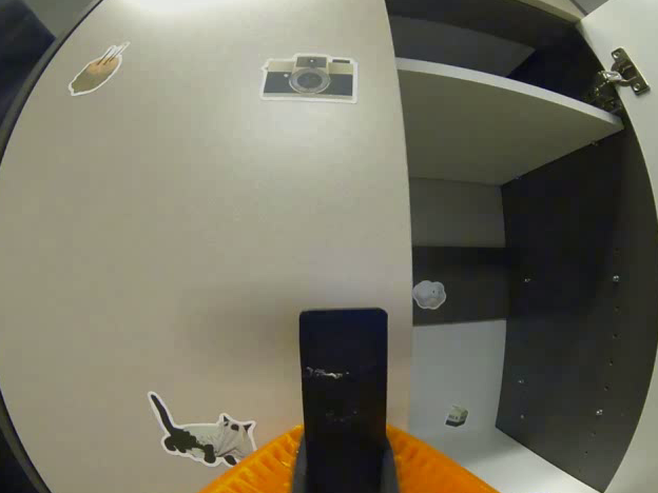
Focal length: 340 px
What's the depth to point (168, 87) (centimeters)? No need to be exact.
15 cm

